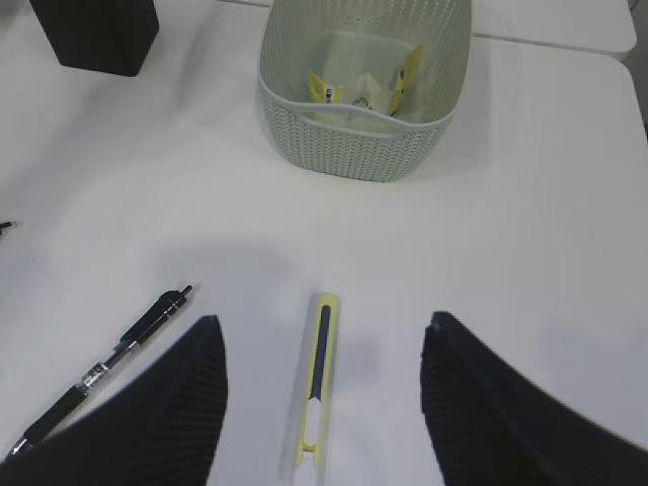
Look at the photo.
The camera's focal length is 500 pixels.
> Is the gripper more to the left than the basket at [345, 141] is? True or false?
True
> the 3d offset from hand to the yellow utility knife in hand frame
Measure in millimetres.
Left by 1 mm, then down by 166 mm, then forward by 141 mm
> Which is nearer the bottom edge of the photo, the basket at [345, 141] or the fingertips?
The fingertips
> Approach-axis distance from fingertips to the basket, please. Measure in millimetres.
255 mm
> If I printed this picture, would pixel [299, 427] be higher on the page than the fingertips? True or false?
False
